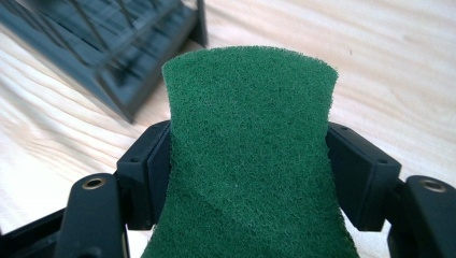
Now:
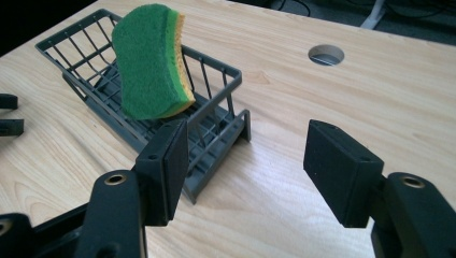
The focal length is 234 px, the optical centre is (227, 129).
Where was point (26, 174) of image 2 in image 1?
out of view
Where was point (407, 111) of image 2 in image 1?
[397, 10]
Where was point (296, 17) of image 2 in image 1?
out of view
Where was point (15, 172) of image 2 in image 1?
out of view
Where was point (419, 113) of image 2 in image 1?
[411, 12]
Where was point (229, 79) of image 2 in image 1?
out of view
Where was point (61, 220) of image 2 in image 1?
on the gripper
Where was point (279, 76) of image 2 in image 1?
out of view
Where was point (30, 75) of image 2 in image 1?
out of view
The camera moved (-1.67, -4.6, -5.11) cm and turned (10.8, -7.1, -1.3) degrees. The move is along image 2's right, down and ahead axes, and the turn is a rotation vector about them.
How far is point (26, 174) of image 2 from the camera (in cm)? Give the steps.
Same point in image 1: out of view, so can't triangulate
Depth by eye ≈ 28.2 cm
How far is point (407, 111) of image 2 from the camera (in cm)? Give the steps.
Same point in image 1: (397, 10)
Lens distortion: small
With the camera's turn undone = (397, 10) rotated by (-10.8, 7.1, 1.3) degrees = (432, 56)
Disparity in y = 56 − 111 = -55 px
Pixels from centre = 56 − 129 = -73 px
Depth = (focal length × move down − pixels from centre × move ahead) ÷ disparity = (234 × (-4.6) − (-73) × (-5.11)) ÷ (-55) = (-1076.4 − 373.03) ÷ (-55) = -1449.43 ÷ (-55) = 26.4 cm
